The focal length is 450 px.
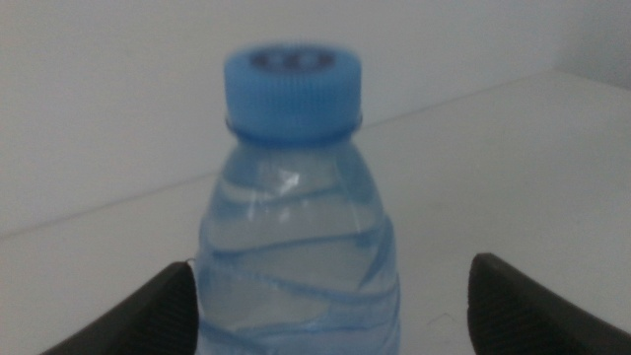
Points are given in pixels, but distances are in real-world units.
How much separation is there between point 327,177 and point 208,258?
128 mm

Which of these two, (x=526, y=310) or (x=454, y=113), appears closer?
(x=526, y=310)

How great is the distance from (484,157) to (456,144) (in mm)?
31

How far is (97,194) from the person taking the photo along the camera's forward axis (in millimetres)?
337

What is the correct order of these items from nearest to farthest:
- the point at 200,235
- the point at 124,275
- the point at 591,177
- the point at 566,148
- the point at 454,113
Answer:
the point at 124,275 → the point at 200,235 → the point at 591,177 → the point at 566,148 → the point at 454,113

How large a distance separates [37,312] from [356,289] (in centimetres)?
17.9

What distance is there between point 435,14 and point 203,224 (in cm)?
29.8

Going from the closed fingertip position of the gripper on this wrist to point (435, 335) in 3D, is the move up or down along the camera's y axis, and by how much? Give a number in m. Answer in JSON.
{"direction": "down", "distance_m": 0.053}

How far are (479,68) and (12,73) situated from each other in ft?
1.473

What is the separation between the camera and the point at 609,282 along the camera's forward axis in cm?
26.7

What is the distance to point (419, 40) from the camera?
443 mm

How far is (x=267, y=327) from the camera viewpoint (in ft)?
0.819

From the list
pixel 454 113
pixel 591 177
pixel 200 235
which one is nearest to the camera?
pixel 200 235

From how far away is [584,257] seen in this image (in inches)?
11.24

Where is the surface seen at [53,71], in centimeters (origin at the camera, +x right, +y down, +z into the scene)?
(-16.5, -6.7, 28.3)

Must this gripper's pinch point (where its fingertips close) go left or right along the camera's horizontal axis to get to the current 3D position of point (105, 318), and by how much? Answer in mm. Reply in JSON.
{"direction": "left", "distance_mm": 45}

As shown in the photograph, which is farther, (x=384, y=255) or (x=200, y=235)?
(x=200, y=235)

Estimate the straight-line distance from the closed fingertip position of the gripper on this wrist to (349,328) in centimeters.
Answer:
13.8

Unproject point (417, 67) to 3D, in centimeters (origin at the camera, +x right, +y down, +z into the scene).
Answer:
(10.4, -11.3, 46.1)

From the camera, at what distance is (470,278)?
11.7 cm

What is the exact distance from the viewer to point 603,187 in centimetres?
35.1

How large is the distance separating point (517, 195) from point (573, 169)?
71 mm

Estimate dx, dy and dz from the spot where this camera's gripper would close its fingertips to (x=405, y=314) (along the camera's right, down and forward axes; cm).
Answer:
(4.6, 4.5, 13.0)

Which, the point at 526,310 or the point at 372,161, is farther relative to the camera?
the point at 372,161

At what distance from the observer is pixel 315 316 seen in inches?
10.06

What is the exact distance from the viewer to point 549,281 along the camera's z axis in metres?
0.269

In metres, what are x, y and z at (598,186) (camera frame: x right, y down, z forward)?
(0.222, 0.007, 0.352)
